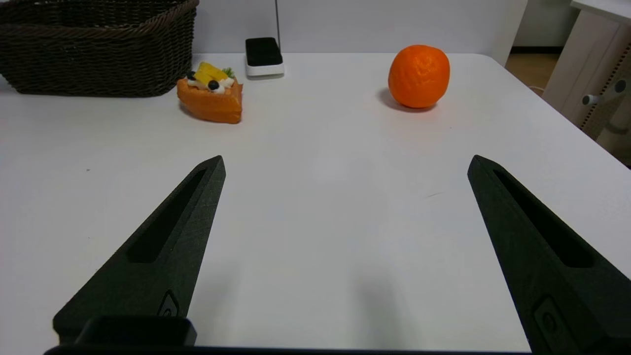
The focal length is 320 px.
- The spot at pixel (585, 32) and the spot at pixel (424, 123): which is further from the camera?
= spot at pixel (585, 32)
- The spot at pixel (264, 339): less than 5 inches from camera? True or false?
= False.
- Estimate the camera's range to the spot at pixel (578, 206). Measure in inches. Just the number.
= 11
